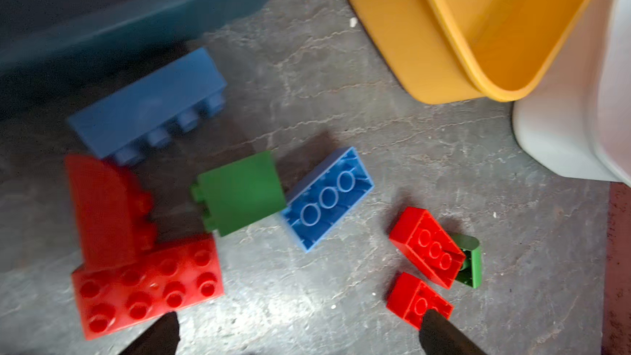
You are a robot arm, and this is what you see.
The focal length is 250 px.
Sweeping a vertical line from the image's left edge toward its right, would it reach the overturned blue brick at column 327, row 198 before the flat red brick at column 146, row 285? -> no
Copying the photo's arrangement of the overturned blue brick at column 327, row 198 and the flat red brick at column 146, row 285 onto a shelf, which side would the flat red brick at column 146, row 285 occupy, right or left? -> left
